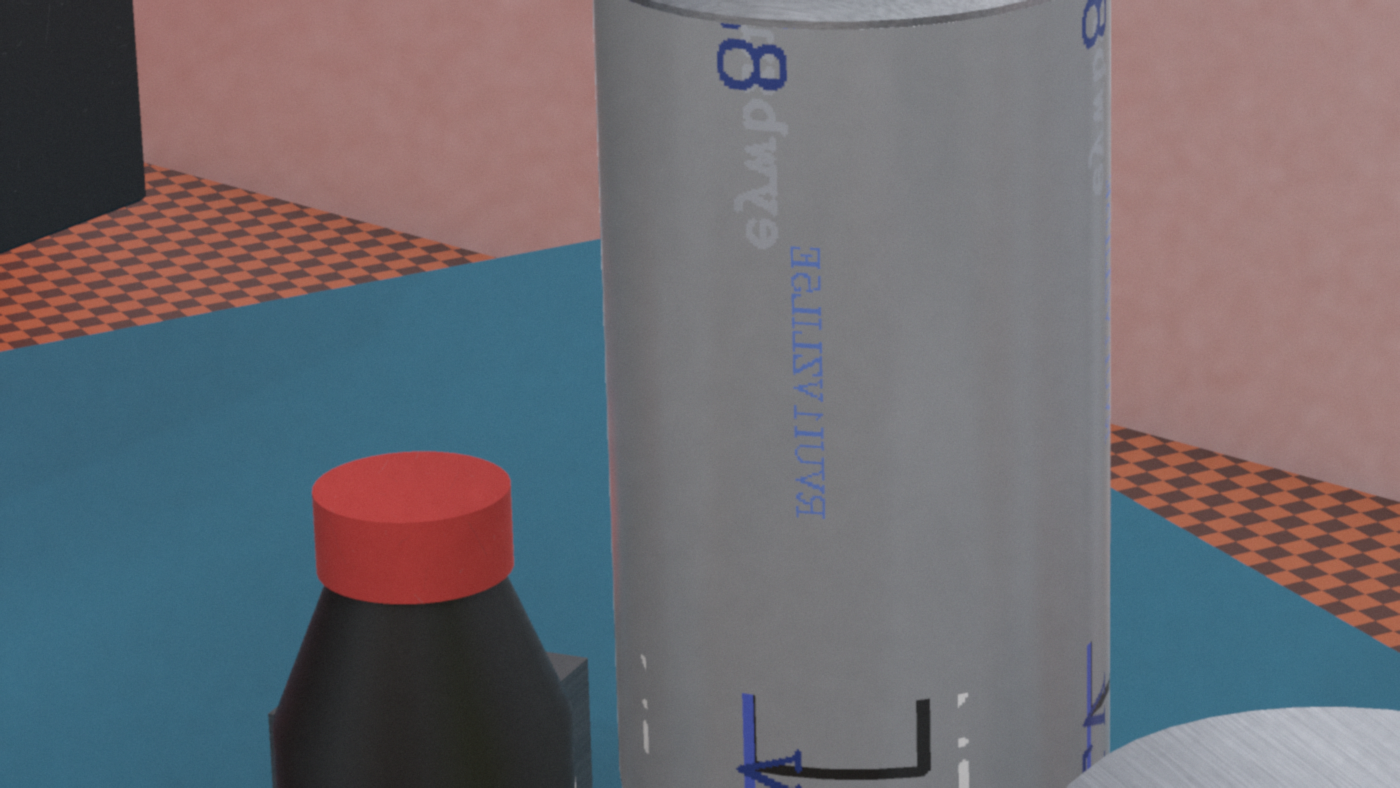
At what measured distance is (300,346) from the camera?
1186 mm

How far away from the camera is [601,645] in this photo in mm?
1009

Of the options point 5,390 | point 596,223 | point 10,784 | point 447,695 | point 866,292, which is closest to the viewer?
point 866,292

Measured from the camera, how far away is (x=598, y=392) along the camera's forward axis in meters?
1.150

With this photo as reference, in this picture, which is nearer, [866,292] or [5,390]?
[866,292]

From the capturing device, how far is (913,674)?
632 mm

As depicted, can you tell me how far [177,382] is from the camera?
116.5 cm

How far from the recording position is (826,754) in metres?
0.636

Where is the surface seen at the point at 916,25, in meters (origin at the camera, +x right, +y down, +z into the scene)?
(0.026, -0.045, 0.604)

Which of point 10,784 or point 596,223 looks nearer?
point 10,784

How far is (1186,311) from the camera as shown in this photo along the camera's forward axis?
3.733 m

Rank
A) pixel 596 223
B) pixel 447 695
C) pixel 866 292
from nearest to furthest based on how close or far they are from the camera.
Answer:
pixel 866 292 < pixel 447 695 < pixel 596 223

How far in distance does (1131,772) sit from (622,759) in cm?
10.3

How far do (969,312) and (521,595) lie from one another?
16.78 inches

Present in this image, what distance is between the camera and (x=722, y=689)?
2.096ft

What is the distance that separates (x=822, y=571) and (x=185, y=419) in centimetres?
53.1

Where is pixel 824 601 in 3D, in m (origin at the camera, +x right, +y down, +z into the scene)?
(0.016, 0.026, 0.629)

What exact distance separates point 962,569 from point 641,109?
71 mm

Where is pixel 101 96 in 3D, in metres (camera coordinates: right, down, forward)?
(-0.121, -0.060, 1.005)

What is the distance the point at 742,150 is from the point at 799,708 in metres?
0.074

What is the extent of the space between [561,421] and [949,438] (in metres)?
0.514

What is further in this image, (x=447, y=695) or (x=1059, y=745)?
(x=447, y=695)

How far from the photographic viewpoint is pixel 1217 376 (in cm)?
373.0
